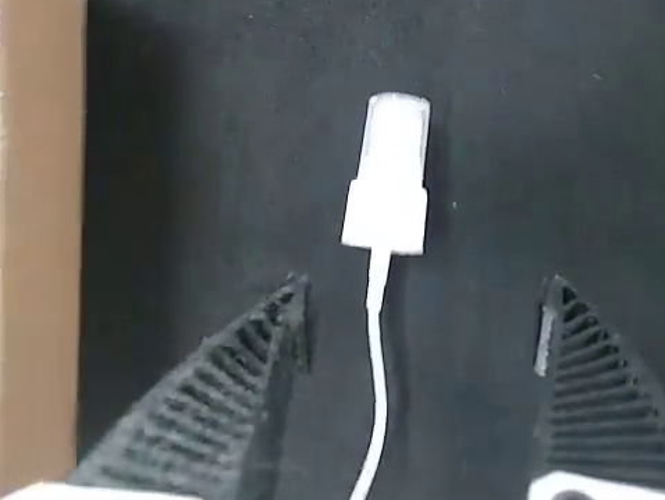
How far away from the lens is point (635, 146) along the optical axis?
184 millimetres

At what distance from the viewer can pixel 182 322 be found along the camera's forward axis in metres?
0.193

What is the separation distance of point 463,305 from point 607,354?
8.1 centimetres

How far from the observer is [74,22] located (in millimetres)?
180

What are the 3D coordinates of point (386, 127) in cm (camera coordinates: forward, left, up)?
(17.4, -1.5, 3.4)

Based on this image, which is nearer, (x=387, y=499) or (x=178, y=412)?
(x=178, y=412)

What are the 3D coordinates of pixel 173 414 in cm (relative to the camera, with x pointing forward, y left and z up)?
(9.9, 2.4, -2.5)

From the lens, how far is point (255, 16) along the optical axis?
0.603 ft

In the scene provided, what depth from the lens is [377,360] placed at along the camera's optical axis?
0.187 m

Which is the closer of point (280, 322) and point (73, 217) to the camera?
point (280, 322)

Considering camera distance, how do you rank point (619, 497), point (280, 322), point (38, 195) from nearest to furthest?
point (619, 497) → point (280, 322) → point (38, 195)

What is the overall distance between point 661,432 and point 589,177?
11.0 centimetres

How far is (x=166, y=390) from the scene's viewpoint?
0.103 m

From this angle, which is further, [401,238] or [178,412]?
[401,238]

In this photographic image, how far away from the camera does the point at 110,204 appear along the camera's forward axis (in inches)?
7.48

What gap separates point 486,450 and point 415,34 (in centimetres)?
12.6

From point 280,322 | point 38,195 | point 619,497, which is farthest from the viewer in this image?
point 38,195

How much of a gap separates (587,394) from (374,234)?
90 mm

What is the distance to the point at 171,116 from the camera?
18.8 cm

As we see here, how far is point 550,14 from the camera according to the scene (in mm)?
181

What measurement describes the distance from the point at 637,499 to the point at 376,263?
0.365 ft

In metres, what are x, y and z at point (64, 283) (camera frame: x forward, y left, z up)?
(0.182, 0.074, -0.009)

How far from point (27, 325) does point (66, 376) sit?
1.12 inches
